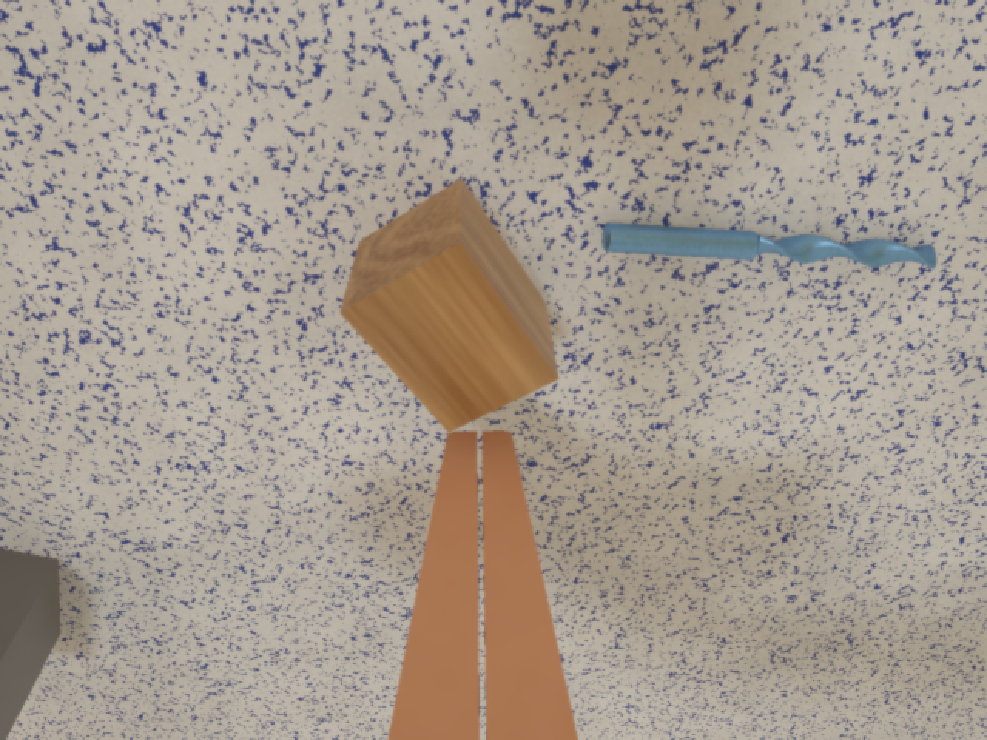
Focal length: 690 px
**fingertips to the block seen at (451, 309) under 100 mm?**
Yes

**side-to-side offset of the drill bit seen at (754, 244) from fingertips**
Right: 6.4 cm

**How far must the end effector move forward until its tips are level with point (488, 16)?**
2.3 cm

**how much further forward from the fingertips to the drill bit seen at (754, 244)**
1.7 cm

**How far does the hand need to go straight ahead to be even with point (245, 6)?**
2.3 cm

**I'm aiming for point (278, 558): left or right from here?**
Left

